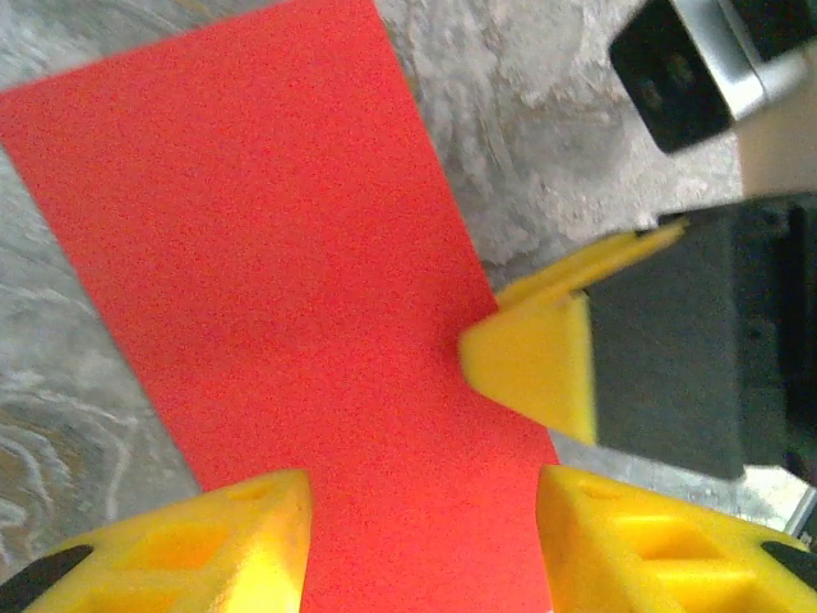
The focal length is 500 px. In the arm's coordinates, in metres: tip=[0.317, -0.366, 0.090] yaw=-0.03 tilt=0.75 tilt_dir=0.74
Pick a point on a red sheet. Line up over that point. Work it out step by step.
Red sheet: pixel (255, 256)
Where the gripper would land: (302, 436)
Gap right in the image ≈ -0.015 m
Gap up in the image ≈ 0.051 m
Image right, in the arm's axes = (cos(yaw), sin(yaw)) = (cos(-0.03), sin(-0.03)) = (1.000, -0.030)
Image up, in the arm's axes = (-sin(yaw), cos(yaw)) = (0.030, 1.000)
Move = gap right · image right + gap up · image up = -0.015 · (1.000, -0.030) + 0.051 · (0.030, 1.000) = (-0.013, 0.051) m
Target = tip + move = (0.317, -0.366) + (-0.013, 0.051) = (0.304, -0.315) m
Distance to move = √((-0.013)² + 0.051²) = 0.053 m
Lined up before moving (within 0.02 m)? 0.053 ≥ 0.02, so no
